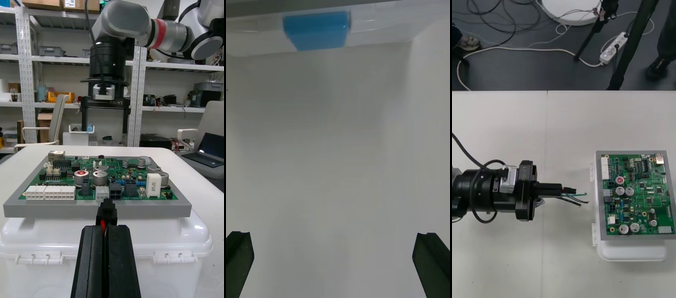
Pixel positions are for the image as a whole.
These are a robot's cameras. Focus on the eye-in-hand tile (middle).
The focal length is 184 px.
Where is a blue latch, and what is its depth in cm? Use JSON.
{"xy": [317, 28], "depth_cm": 13.7}
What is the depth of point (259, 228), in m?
0.274
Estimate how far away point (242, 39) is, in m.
0.169
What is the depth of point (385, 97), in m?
0.243
